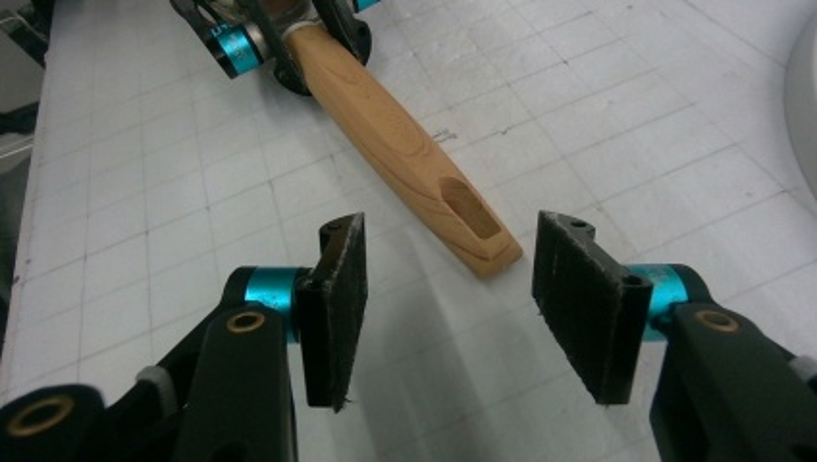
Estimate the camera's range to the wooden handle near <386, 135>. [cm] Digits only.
12.4

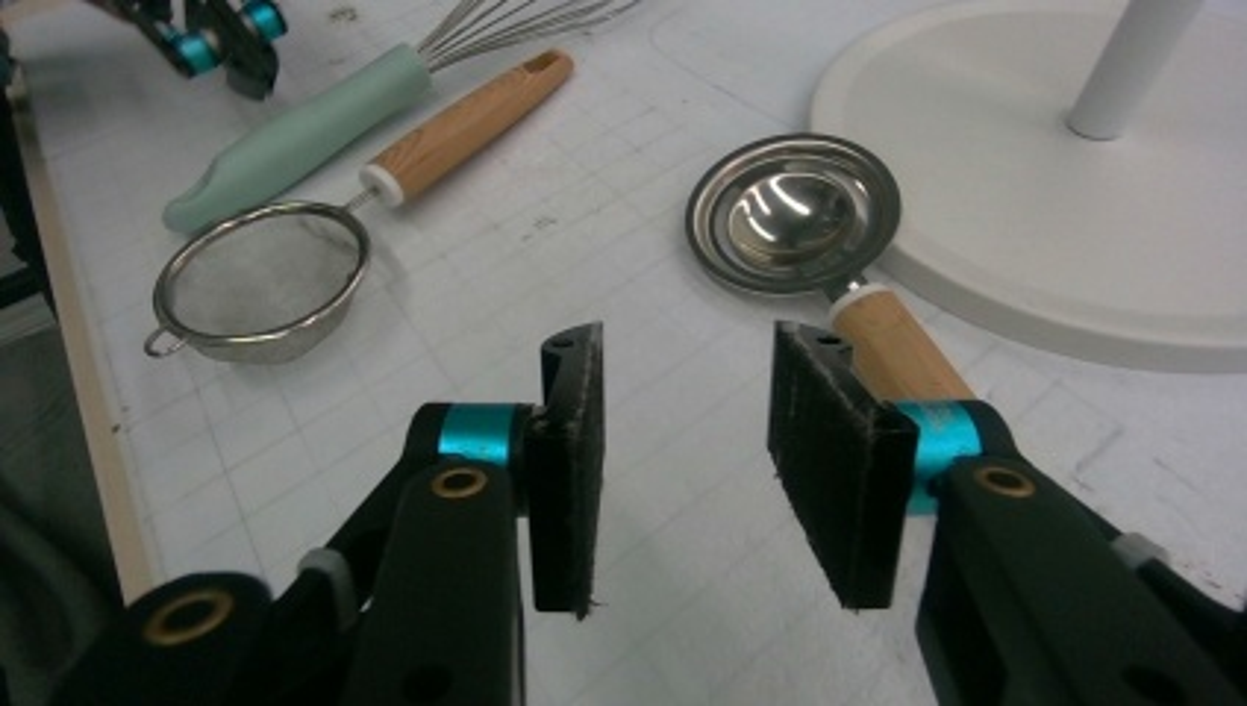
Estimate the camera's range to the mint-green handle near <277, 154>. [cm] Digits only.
27.0

